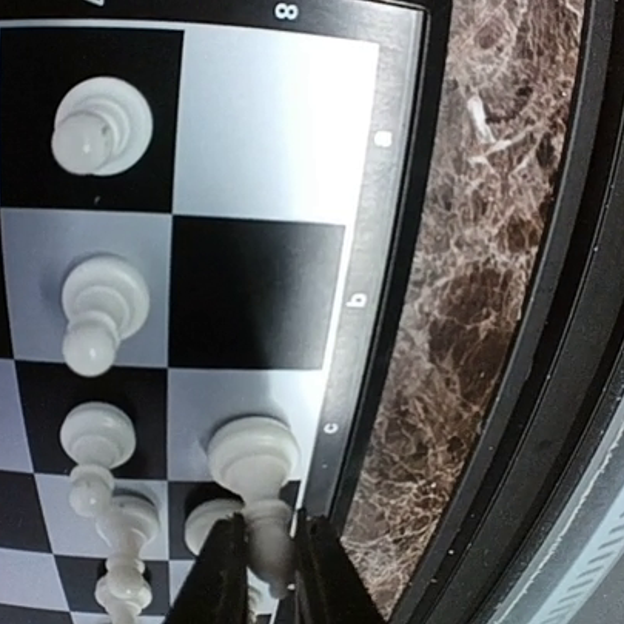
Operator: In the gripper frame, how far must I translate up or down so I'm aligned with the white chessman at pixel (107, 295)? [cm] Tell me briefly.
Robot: Shift 4.6 cm up.
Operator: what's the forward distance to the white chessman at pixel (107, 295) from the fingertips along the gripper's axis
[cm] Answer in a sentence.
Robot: The white chessman at pixel (107, 295) lies ahead of the gripper tips, along the gripper axis, by 1.4 cm.
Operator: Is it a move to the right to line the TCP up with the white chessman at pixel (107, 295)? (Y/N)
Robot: N
